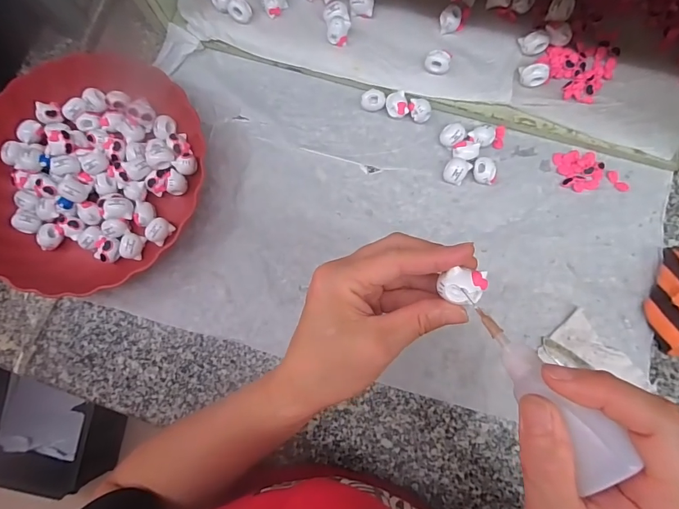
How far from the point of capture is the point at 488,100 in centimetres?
40.4

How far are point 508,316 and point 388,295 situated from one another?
0.625 feet

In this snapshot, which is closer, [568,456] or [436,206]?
[568,456]

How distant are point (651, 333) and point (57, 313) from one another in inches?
23.11

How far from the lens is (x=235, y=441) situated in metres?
0.259

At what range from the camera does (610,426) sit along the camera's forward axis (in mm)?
164

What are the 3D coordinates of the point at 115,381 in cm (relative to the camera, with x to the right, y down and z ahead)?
(-22.4, 12.7, 40.2)

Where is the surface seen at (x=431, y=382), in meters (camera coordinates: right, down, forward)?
(0.087, 0.122, 0.381)

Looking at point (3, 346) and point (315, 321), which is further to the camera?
point (3, 346)

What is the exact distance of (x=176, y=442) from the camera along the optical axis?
293 mm

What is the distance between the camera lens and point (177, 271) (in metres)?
0.417

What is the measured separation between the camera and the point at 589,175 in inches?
15.87

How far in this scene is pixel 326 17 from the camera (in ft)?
1.385

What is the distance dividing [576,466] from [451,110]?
0.347 m

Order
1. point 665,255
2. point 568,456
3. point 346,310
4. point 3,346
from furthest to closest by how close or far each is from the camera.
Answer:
point 3,346, point 665,255, point 346,310, point 568,456

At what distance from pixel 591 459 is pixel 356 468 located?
25.5cm

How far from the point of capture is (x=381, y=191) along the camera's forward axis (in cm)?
41.7

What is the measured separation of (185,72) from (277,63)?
0.346ft

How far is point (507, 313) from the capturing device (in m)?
0.388

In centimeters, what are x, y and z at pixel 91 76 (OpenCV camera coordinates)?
(-26.6, -19.1, 43.2)

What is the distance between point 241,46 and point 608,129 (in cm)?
39.0

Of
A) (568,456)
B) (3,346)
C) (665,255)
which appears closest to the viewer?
(568,456)

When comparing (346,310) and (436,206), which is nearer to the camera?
(346,310)
